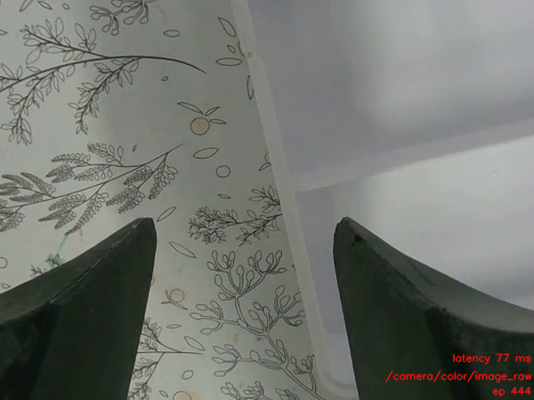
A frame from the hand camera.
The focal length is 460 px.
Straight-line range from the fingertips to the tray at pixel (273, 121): 0.07 m.
